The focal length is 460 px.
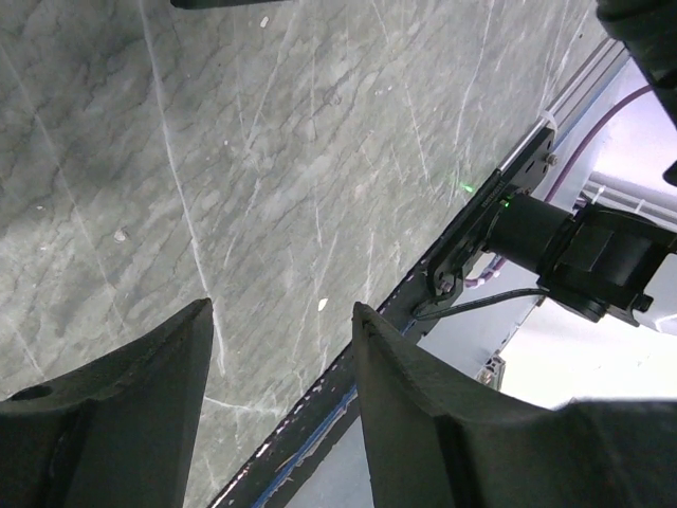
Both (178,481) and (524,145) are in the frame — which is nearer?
(178,481)

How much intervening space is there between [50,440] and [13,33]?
117mm

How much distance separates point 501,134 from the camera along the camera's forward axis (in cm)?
39.6

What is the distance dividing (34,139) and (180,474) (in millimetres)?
107

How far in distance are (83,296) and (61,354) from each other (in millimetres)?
27

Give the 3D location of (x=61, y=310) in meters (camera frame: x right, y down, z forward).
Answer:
(-0.105, 0.022, 0.164)

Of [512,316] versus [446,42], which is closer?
[446,42]

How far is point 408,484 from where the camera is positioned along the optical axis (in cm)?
7.6

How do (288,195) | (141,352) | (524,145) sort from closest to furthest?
(141,352) → (288,195) → (524,145)

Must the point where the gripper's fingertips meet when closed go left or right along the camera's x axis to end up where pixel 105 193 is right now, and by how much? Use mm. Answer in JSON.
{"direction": "left", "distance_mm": 65}

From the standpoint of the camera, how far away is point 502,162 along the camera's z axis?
0.434 meters

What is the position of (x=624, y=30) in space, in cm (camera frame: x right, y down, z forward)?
(6.6, -5.2, 11.1)

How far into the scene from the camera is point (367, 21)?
215 mm

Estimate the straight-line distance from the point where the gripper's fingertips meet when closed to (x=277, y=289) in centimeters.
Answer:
11.5

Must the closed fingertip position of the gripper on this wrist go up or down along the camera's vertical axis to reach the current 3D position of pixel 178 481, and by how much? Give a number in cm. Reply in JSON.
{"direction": "down", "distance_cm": 3.7}

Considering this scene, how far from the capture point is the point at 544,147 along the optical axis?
46.5 centimetres

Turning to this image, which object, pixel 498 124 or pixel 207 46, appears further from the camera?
pixel 498 124

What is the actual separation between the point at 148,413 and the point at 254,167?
0.453 ft

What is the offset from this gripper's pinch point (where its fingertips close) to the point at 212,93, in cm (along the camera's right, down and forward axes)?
(-3.0, -8.0, 2.3)

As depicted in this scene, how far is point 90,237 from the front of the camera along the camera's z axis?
16.0cm

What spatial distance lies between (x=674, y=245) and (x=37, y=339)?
0.407 meters

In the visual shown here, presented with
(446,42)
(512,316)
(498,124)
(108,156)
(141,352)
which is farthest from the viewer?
(512,316)

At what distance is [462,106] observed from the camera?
322 millimetres

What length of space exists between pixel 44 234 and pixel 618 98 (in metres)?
0.656

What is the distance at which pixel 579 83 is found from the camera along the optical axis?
1.568ft

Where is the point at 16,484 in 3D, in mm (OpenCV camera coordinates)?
(-38, 27, 50)

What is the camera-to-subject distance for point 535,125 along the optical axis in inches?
17.70
